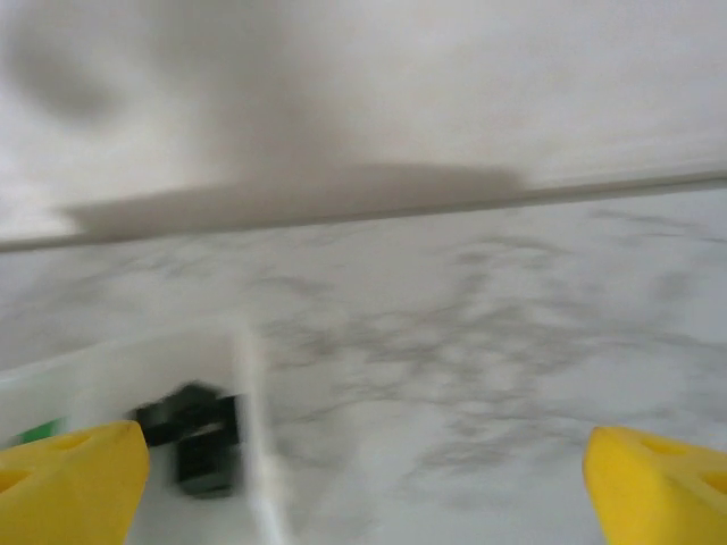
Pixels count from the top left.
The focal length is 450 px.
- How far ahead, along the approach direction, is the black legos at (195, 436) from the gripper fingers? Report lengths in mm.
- about 163 millimeters
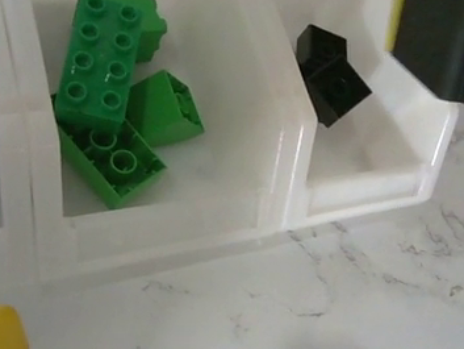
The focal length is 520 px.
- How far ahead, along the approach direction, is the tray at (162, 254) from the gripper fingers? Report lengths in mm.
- about 124 millimeters
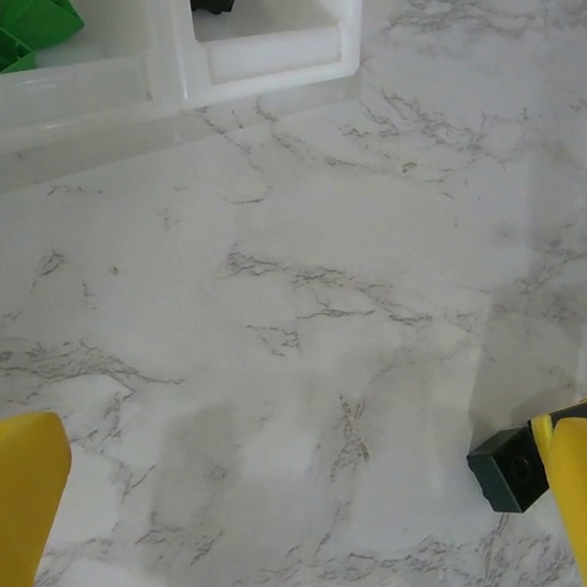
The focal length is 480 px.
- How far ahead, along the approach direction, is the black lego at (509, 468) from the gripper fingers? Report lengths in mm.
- about 99 millimeters
